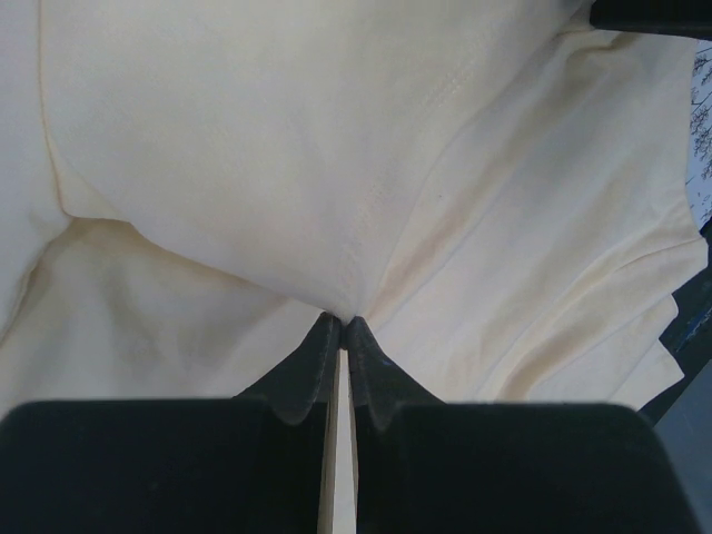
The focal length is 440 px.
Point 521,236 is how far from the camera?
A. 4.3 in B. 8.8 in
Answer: B
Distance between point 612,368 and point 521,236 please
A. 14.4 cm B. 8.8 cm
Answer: A
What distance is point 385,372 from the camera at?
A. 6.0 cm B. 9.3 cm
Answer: B
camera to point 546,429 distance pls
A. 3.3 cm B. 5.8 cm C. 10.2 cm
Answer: A
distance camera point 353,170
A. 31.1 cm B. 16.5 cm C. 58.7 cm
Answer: B
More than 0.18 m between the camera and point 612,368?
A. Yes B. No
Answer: A
